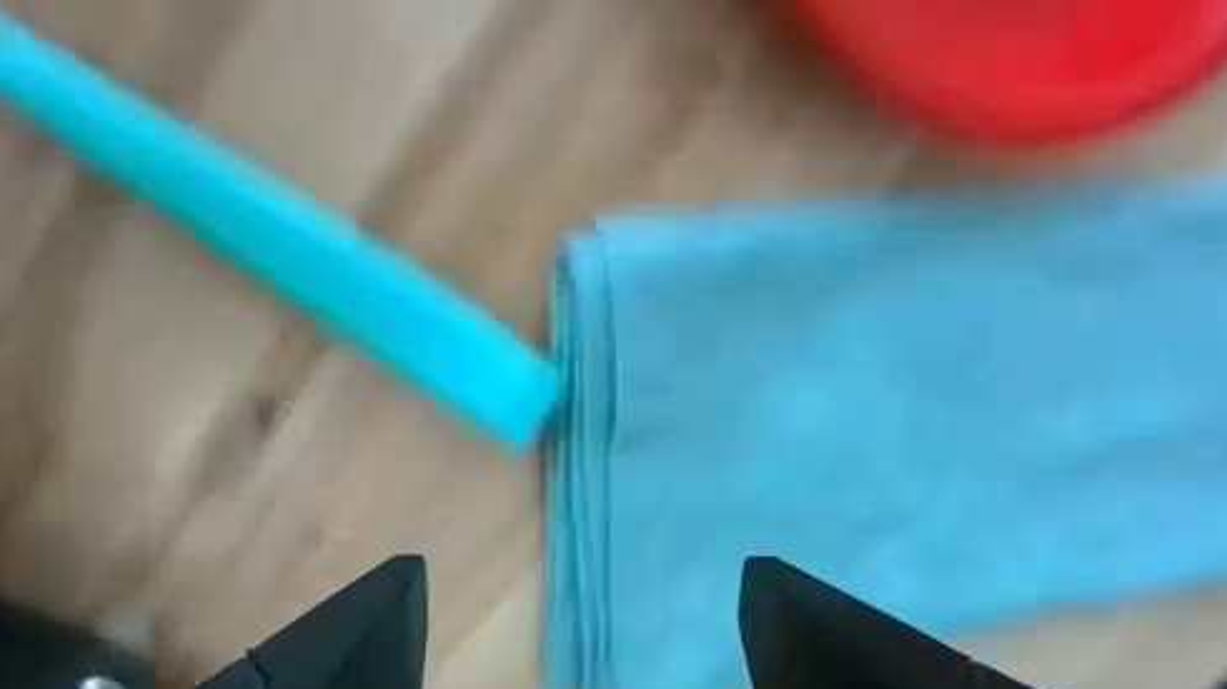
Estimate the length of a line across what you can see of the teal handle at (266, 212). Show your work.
Actual span ≈ 1.7 cm
Edge pixels: (235, 261), (285, 183)
Apparent span = √((285 - 235)² + (261 - 183)²) = 93 px
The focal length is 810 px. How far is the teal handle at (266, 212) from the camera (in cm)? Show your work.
Depth = focal length · actual span / apparent span = 810 · 1.7 / 93 = 14.8 cm
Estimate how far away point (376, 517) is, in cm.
18.0
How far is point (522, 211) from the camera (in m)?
0.163
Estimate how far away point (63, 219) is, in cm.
14.1
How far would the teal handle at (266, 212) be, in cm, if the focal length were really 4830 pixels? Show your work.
Depth = focal length · actual span / apparent span = 4830 · 1.7 / 93 = 88.3 cm
